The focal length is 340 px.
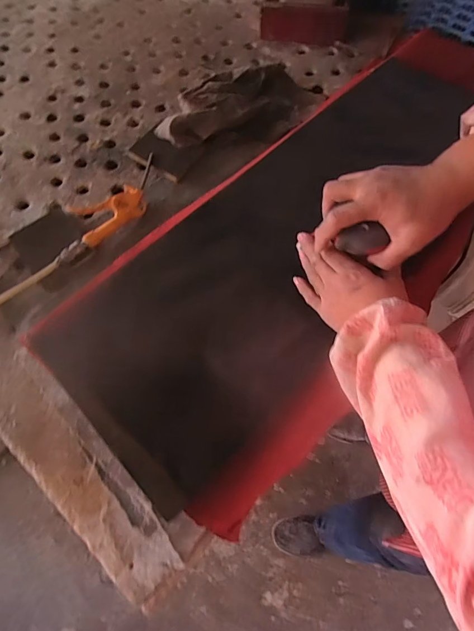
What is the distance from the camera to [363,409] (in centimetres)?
33.6

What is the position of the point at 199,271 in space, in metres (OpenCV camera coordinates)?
(-0.053, -0.062, 0.483)

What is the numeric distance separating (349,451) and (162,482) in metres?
0.904

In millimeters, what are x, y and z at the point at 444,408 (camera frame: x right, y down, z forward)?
(167, 75, 275)

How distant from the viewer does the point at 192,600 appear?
990mm

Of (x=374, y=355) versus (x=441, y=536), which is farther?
(x=374, y=355)

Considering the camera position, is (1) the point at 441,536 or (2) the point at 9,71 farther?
(2) the point at 9,71

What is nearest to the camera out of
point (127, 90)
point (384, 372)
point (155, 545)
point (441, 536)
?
point (441, 536)

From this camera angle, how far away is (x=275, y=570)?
1.019 m

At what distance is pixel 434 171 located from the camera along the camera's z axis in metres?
0.341

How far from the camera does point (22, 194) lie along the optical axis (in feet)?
2.082

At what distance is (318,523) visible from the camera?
97.8 cm

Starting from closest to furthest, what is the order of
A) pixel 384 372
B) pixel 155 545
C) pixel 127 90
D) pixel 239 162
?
1. pixel 384 372
2. pixel 155 545
3. pixel 239 162
4. pixel 127 90

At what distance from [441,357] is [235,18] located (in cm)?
93.5

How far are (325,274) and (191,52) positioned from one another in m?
0.703

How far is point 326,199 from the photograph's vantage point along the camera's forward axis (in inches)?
15.47

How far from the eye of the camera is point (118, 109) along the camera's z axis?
718mm

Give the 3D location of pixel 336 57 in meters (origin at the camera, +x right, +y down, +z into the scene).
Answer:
(0.227, -0.588, 0.779)

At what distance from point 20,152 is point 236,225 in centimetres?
48.8

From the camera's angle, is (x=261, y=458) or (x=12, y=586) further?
(x=12, y=586)

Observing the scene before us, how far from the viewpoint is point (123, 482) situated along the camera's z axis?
407 mm

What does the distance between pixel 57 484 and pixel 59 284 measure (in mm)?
291

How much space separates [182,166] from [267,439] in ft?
1.612
